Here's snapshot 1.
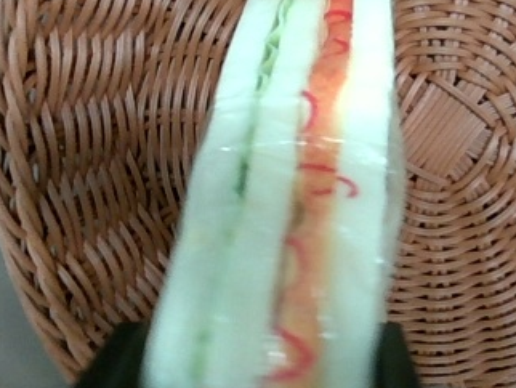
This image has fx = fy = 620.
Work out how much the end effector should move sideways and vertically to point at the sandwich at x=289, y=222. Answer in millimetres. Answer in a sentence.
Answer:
It needs 8 mm to the right and 38 mm up.
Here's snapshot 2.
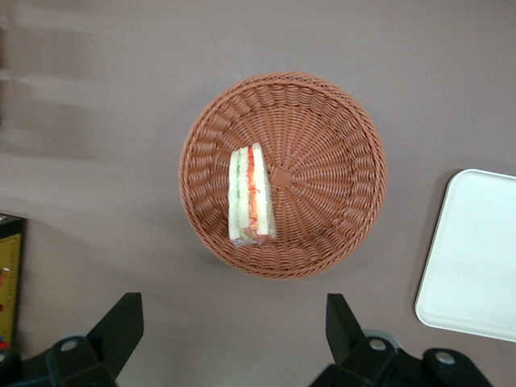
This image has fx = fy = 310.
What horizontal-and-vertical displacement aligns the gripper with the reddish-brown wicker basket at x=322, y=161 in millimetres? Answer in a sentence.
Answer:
Translate 109 mm to the right and 54 mm up.
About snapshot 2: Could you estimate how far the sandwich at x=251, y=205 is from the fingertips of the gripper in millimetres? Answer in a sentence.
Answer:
That's about 238 mm.
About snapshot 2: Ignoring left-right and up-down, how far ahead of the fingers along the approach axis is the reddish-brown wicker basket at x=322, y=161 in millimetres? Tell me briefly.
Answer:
Something like 322 mm.
